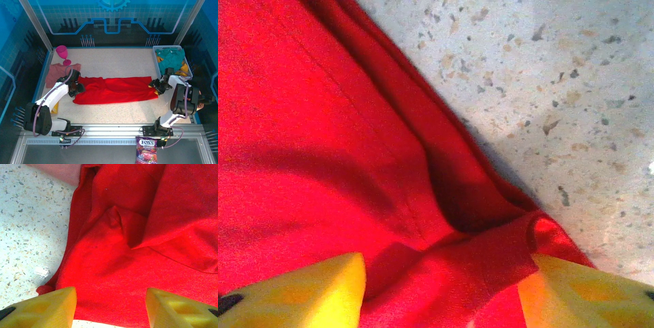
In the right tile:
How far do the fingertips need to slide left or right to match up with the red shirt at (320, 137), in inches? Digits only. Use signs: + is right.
-2
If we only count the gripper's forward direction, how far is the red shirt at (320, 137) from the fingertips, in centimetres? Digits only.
3
